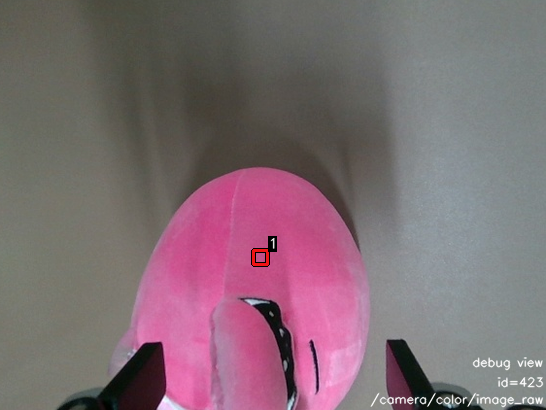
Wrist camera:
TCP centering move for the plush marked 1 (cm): left: 0.9; up: 3.3
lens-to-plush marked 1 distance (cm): 18.9
